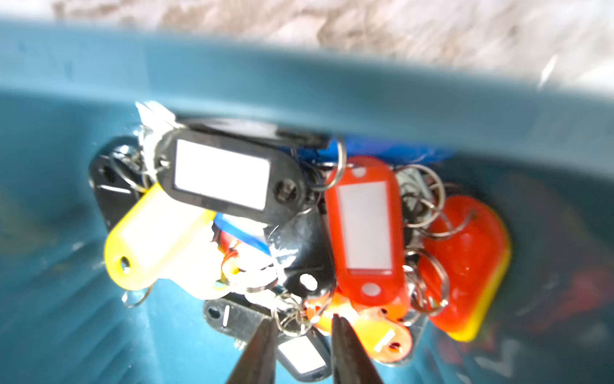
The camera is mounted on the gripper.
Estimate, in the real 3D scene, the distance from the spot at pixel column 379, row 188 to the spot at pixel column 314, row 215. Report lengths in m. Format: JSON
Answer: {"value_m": 0.021}
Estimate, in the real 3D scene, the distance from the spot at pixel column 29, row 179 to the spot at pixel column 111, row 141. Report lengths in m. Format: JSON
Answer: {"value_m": 0.024}
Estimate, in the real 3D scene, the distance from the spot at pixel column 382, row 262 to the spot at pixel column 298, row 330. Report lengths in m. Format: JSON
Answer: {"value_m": 0.051}
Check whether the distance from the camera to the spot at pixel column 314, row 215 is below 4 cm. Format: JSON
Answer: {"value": false}
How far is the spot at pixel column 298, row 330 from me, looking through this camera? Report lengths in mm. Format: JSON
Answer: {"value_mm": 105}
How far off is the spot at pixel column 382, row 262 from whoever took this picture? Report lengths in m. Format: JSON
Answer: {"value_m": 0.078}
